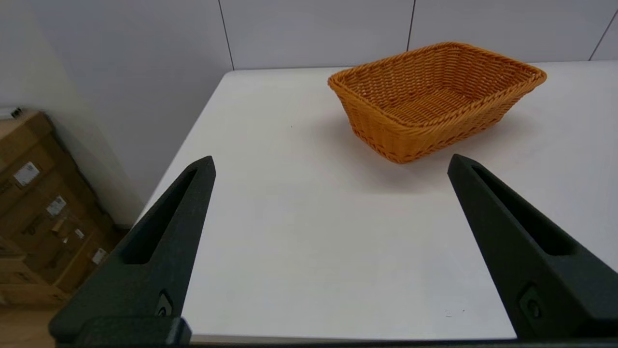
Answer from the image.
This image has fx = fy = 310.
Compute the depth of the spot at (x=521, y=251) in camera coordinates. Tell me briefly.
Around 8.1 centimetres.
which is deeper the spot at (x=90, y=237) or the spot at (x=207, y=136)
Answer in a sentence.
The spot at (x=90, y=237) is the farther one.
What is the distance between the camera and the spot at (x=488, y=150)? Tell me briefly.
Estimated at 45.9 centimetres.
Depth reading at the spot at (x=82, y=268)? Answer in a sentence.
The camera is 109.9 centimetres from the spot at (x=82, y=268).
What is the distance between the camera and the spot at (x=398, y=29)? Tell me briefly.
Maybe 64.7 centimetres.
